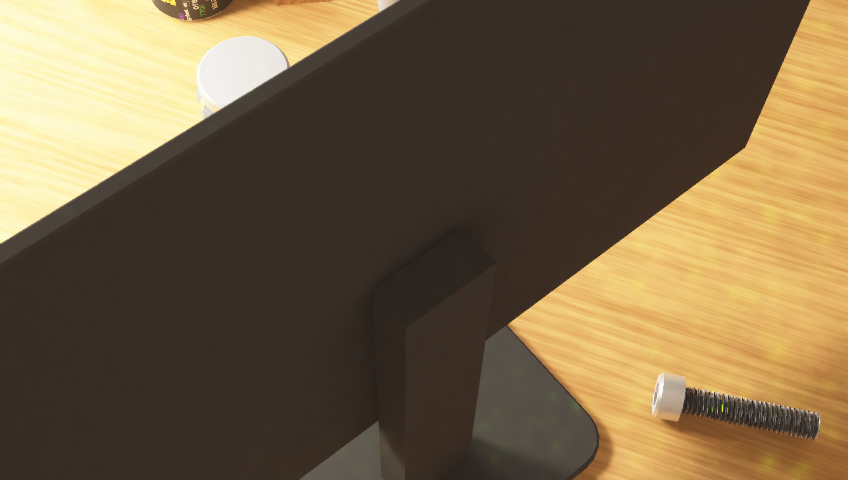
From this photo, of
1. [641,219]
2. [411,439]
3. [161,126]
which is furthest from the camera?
[161,126]

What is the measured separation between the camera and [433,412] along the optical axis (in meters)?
0.685

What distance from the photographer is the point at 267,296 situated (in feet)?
1.649

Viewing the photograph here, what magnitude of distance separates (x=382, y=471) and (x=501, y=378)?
0.108 m

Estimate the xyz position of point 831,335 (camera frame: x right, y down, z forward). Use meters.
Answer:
(0.291, 0.068, 0.869)

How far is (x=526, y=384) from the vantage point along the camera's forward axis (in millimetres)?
836

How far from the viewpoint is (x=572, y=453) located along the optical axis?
2.664 ft

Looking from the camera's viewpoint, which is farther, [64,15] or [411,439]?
[64,15]

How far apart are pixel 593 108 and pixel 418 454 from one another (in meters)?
0.251

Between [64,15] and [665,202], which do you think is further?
[64,15]

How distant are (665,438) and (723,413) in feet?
0.140

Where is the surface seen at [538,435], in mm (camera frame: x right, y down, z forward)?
(77, 131, 818)

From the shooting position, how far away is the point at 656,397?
835 mm

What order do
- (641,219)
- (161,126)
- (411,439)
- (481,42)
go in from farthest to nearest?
1. (161,126)
2. (641,219)
3. (411,439)
4. (481,42)

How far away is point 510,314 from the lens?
0.741 metres

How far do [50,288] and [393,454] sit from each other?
1.222ft

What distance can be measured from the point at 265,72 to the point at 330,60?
0.406 m

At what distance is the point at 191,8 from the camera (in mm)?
981

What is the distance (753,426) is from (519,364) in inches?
6.38

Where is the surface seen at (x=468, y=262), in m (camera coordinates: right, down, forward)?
(0.021, 0.011, 0.575)

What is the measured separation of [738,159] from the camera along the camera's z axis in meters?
0.941

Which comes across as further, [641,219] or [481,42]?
[641,219]

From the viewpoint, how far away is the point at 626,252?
899mm
